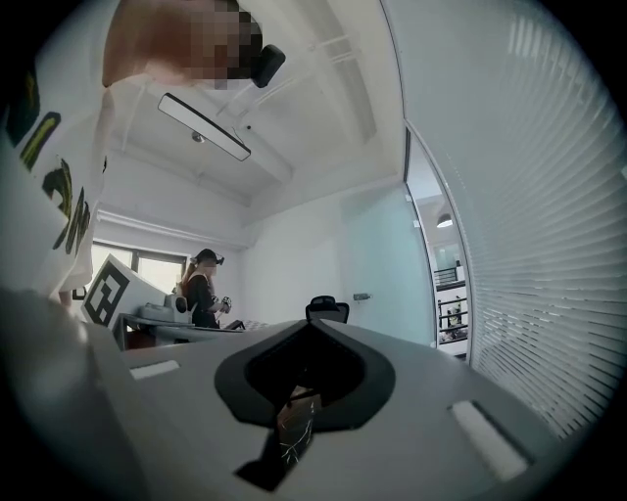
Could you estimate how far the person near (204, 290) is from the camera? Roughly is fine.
118 cm
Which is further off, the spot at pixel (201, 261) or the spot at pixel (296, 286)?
the spot at pixel (296, 286)
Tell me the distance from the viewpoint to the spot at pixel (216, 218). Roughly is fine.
248 cm
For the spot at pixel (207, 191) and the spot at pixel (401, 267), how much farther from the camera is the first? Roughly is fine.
79 cm
